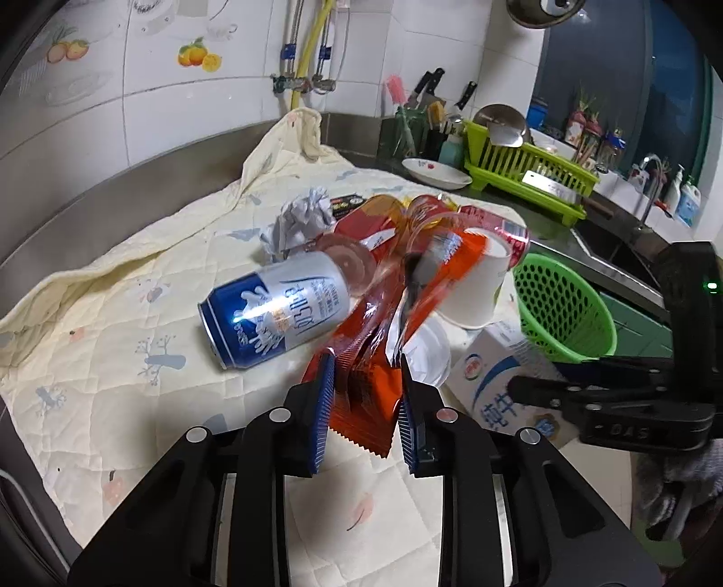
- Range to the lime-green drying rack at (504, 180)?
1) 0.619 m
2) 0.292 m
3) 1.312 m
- 1) 0.619 m
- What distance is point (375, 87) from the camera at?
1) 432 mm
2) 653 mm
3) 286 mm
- 2) 653 mm
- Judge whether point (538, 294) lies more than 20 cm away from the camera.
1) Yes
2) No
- 1) Yes
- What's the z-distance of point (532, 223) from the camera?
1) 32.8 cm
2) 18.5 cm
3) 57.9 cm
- 3) 57.9 cm
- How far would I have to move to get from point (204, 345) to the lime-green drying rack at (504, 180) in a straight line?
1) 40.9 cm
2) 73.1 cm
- 2) 73.1 cm
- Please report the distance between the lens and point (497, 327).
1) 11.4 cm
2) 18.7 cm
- 2) 18.7 cm
